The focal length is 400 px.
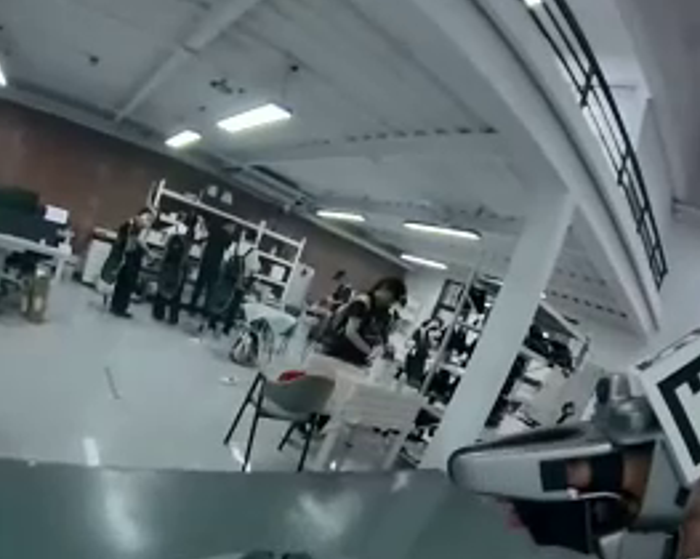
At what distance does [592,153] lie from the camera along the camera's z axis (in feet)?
10.67

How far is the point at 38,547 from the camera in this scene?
0.78 metres

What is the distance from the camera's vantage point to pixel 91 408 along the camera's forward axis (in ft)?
7.56

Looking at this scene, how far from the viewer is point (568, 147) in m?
3.17

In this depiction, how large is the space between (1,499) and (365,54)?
347.5 cm

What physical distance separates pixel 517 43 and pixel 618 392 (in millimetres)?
2793

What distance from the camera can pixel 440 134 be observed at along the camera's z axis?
3.97 m

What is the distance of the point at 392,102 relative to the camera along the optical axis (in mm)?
3703

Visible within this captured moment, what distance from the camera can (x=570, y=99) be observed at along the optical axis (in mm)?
2875

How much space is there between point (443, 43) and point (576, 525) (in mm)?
2519

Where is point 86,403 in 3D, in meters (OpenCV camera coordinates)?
(-1.837, 0.820, 2.332)

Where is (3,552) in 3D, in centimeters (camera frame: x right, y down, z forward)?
(-95.8, 73.7, 69.4)

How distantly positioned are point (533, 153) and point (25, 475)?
11.979ft

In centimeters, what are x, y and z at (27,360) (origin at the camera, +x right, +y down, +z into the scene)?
(-252.1, 55.0, 249.8)

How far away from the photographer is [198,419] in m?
2.88

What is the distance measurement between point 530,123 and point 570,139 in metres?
0.65

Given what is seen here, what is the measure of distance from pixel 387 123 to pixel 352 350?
2363 millimetres

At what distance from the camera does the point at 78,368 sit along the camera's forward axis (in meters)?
2.80
